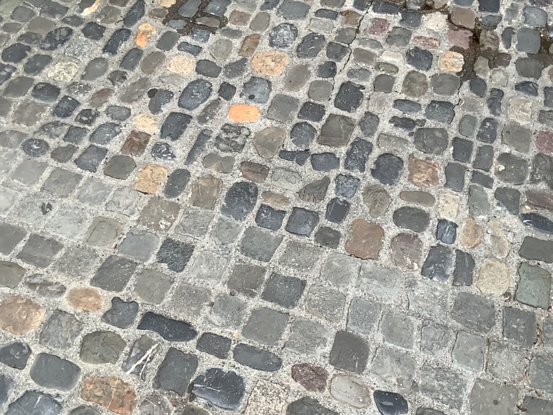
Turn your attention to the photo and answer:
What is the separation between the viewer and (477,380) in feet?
4.70

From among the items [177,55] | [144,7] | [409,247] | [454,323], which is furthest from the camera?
[144,7]

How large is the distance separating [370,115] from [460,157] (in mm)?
311

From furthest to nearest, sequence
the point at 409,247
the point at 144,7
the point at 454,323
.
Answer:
1. the point at 144,7
2. the point at 409,247
3. the point at 454,323

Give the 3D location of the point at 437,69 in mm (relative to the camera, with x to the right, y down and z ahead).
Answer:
(548, -468, 2031)

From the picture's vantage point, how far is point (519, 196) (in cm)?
172

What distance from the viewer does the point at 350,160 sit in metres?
1.80

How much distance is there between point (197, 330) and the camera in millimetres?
1492

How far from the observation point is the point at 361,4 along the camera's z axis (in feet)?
7.33

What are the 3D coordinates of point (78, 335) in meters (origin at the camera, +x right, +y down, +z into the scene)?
(-0.48, 0.31, 1.47)

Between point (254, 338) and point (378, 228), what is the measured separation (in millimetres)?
470

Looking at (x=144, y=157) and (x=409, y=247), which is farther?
(x=144, y=157)

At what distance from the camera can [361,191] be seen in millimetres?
1739

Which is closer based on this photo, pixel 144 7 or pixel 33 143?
pixel 33 143

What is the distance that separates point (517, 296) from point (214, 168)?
909mm

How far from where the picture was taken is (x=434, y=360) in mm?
1457

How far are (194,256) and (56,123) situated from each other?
26.5 inches

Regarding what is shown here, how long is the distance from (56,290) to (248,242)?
0.51 meters

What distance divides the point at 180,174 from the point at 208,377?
626 mm

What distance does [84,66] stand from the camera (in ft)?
6.68

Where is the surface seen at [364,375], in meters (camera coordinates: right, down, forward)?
(0.21, 0.40, 1.43)

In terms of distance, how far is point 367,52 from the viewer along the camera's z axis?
208cm
